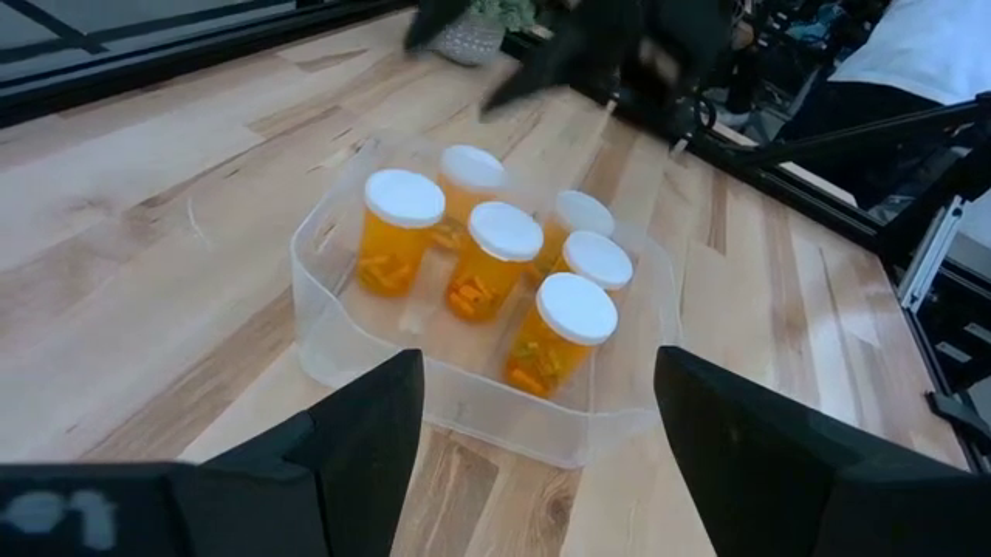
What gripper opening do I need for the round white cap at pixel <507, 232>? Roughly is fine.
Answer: Around 4 centimetres
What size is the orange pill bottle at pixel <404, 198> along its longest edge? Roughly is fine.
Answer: Around 8 centimetres
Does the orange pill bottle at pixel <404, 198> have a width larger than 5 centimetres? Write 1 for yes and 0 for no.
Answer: 0
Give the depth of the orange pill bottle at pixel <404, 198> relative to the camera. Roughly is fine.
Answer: Around 27 centimetres
